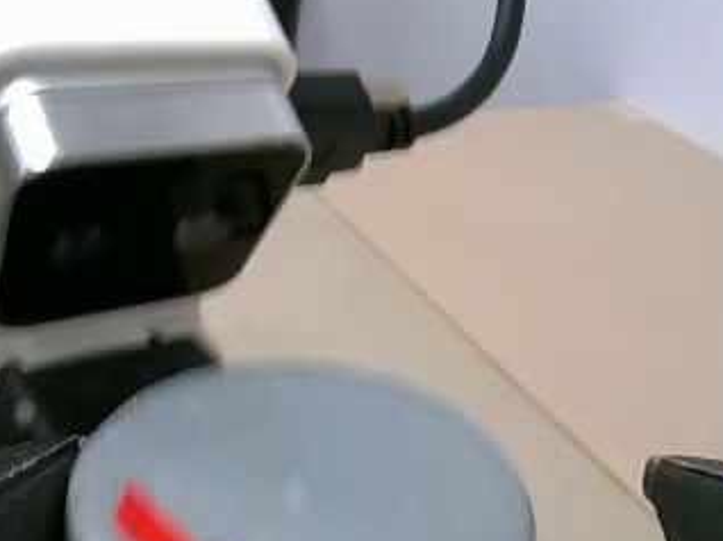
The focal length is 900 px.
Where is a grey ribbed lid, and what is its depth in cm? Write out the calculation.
Position in the image: (371, 523)
Edges: (69, 531), (533, 531)
Size in pixels = 533 − 69 = 464 px
True size ≈ 4.4 cm
Distance from the camera = focal length × true size / size in pixels = 900 × 4.4 / 464 = 8.5 cm
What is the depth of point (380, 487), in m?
0.09
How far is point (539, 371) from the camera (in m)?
0.45
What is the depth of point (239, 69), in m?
0.12
